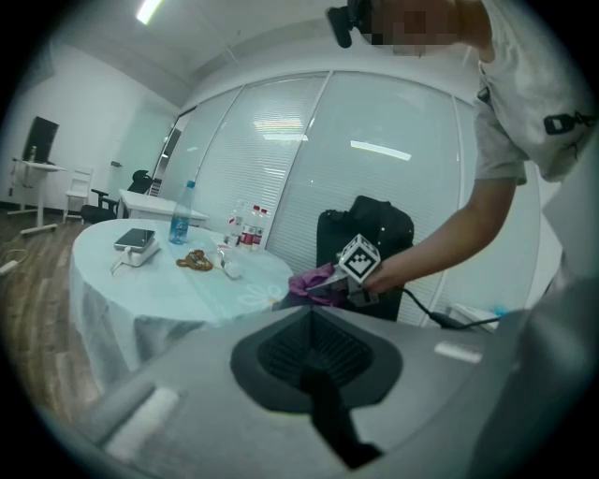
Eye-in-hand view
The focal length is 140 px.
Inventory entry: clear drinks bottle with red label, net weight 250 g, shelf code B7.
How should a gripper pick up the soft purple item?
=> Pinch a fold and lift gently
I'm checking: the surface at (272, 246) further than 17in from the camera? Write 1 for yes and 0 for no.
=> 1
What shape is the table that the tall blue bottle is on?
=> Round
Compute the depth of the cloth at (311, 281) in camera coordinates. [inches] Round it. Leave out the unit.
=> 13
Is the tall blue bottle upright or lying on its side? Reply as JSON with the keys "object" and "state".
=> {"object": "tall blue bottle", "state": "upright"}
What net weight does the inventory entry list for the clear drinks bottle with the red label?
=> The entry lists a net weight of 250 g.
